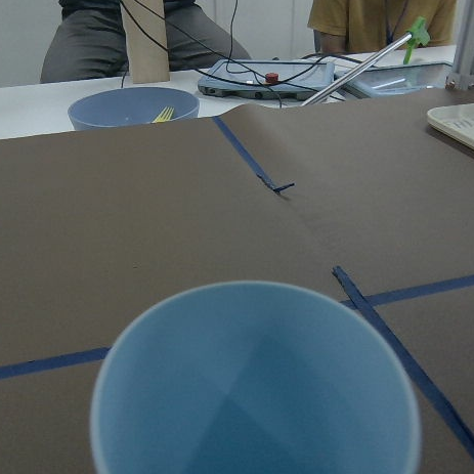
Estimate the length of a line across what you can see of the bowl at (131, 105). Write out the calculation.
Real span ≈ 19.5 cm
Opposite edges: (68, 113), (197, 99)
Span in the image = √((197 - 68)² + (113 - 99)²) = 130 px
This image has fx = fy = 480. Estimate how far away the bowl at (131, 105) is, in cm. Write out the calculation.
Depth = focal length · real span / span in the image = 480 · 19.5 / 130 = 72.0 cm
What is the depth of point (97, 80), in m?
1.190
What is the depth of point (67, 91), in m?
1.104
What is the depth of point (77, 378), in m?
0.272
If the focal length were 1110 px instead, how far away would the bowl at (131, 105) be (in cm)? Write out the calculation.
Depth = focal length · real span / span in the image = 1110 · 19.5 / 130 = 166.5 cm
